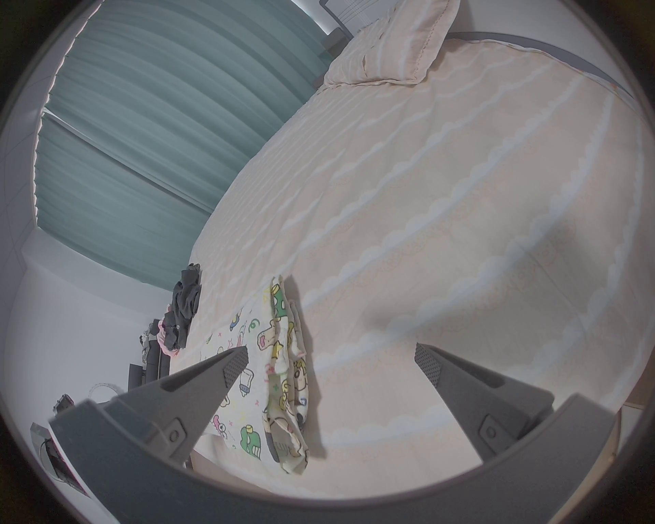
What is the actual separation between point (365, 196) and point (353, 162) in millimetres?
88

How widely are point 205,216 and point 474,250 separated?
1.940m

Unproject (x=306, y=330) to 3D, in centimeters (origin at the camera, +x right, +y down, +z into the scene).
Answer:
(-2.3, 7.8, 19.5)

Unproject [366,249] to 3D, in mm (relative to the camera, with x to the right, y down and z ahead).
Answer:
(42, -13, 184)

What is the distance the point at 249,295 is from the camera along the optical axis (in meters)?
0.311

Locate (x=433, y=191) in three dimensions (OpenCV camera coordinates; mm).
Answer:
(108, -72, 155)

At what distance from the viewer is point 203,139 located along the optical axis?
101.1cm

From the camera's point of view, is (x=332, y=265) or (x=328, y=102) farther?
(x=328, y=102)

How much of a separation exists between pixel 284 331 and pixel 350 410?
0.107 m

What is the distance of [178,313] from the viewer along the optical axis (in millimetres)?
546

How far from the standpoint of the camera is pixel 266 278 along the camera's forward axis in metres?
0.293

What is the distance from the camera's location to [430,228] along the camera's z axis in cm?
14.7

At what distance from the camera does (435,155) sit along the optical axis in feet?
0.543

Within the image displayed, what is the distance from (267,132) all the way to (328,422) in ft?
5.290

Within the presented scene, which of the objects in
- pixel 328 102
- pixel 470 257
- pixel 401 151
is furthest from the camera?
pixel 328 102

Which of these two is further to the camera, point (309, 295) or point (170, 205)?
point (170, 205)

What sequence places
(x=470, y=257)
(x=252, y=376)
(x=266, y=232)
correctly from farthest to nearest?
(x=266, y=232) > (x=252, y=376) > (x=470, y=257)

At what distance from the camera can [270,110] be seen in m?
1.029

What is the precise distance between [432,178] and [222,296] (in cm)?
48.3

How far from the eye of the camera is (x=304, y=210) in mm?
295

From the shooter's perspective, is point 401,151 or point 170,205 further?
point 170,205

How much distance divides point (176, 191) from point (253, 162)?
36.42 inches

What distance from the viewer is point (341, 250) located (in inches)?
8.13
